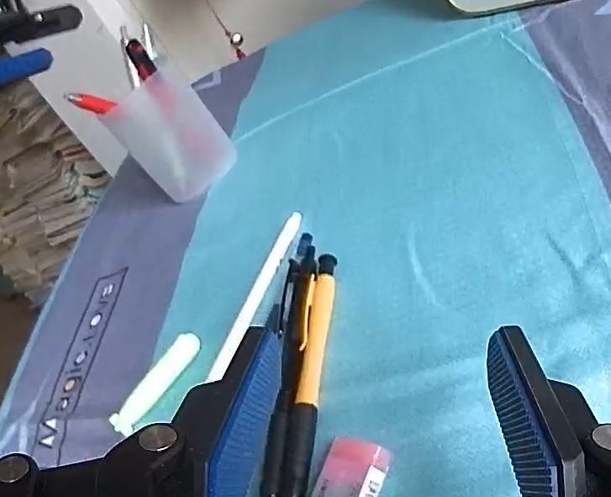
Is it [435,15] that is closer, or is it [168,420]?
[168,420]

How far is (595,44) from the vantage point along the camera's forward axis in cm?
25.0

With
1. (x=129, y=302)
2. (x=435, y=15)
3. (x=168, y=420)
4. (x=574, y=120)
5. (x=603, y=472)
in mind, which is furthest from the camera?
(x=435, y=15)

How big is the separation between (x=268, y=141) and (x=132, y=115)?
0.338 ft

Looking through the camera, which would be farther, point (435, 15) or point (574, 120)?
point (435, 15)

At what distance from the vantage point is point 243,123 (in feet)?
1.399

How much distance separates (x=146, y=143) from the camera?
35.8 cm

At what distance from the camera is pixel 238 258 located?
0.993ft

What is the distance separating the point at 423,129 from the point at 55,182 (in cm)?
112.8

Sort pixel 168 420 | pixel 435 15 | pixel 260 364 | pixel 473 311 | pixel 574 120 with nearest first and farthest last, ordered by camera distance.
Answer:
pixel 260 364, pixel 473 311, pixel 574 120, pixel 168 420, pixel 435 15

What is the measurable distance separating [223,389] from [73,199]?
125.3cm

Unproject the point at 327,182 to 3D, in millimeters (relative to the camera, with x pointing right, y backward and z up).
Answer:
(13, -305, 39)

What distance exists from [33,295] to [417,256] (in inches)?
69.62

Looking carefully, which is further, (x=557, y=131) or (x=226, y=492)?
(x=557, y=131)

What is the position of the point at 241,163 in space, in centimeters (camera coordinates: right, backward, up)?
(-4.8, -38.1, 6.2)

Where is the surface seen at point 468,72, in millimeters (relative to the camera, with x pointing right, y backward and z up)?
(100, -299, 110)

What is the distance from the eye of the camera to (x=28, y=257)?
148.5 centimetres

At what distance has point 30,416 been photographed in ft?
1.046

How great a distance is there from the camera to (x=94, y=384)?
11.86 inches

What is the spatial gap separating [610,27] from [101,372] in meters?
0.380

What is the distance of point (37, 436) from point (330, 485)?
23.4 centimetres

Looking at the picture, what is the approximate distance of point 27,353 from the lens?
0.382 metres

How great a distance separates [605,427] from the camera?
0.072 meters
